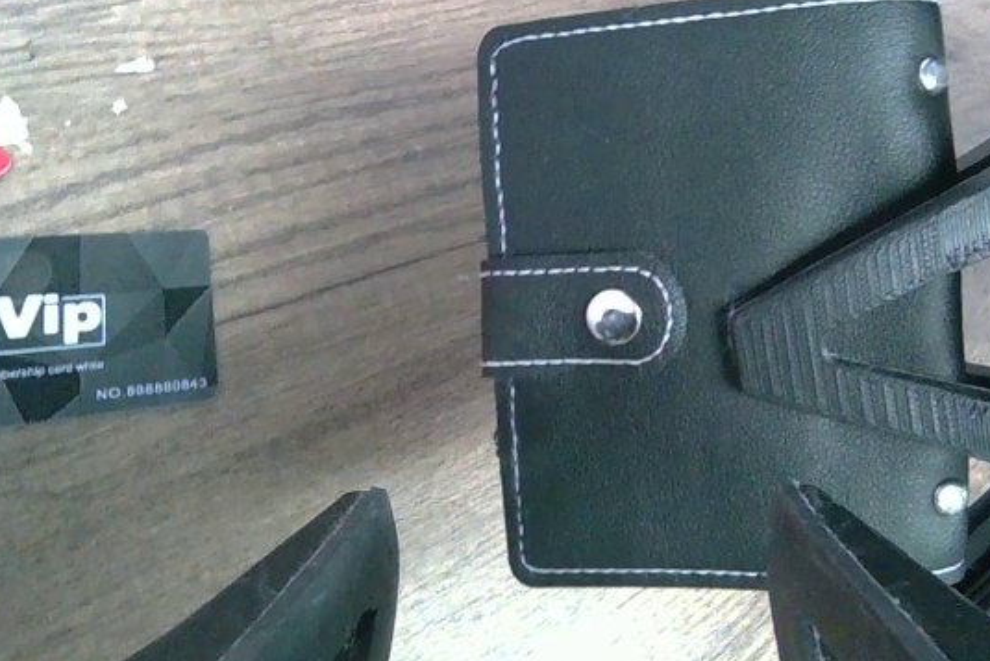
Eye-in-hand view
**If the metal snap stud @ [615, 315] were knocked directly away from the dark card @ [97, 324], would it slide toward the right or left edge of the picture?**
right

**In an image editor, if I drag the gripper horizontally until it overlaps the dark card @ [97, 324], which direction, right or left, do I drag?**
left

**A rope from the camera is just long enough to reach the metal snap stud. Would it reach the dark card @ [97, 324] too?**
no

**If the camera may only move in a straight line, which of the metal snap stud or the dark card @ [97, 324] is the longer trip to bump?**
the dark card

